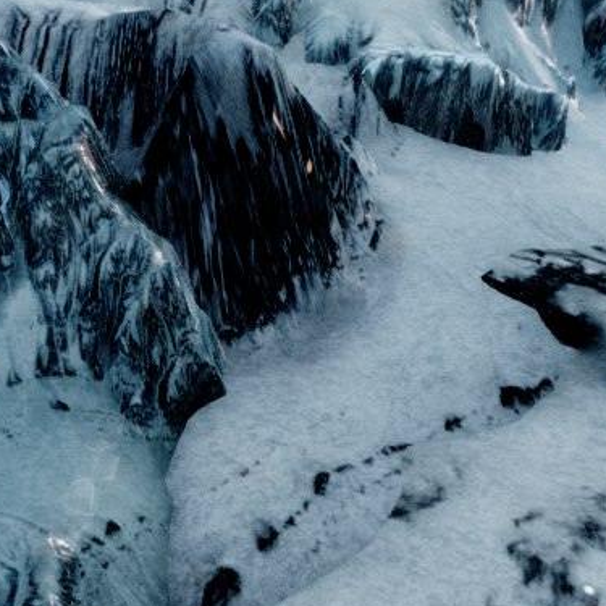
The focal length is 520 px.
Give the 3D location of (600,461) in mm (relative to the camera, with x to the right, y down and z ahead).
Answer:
(2631, 1401, 4276)

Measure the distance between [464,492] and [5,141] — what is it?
4374 mm

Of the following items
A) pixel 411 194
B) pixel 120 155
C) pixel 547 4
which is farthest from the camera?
pixel 547 4

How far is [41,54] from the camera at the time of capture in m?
5.44

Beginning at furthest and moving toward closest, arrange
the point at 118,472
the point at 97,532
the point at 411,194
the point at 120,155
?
the point at 411,194 → the point at 120,155 → the point at 118,472 → the point at 97,532

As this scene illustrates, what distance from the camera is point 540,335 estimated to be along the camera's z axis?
5.77 meters

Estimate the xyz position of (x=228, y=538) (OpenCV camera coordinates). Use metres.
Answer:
(-0.52, 1.70, 3.64)

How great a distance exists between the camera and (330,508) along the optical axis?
3.91 meters

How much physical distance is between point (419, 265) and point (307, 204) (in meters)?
1.67

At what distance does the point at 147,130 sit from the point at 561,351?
4.89m

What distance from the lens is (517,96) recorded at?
9.36 metres

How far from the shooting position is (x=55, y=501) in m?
3.17

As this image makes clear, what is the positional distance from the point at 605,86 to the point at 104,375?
15.0 m

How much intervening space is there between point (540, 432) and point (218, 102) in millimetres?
4219

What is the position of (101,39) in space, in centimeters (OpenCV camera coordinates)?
(-189, -248, 531)

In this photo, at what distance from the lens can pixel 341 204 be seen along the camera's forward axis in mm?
6376

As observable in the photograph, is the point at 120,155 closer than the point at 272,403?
No

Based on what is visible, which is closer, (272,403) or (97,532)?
(97,532)

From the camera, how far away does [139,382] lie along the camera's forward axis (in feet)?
12.7

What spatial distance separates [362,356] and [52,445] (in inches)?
121

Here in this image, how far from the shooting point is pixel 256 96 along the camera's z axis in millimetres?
5106

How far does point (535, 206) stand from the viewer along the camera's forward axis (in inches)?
333

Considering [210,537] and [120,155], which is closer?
[210,537]
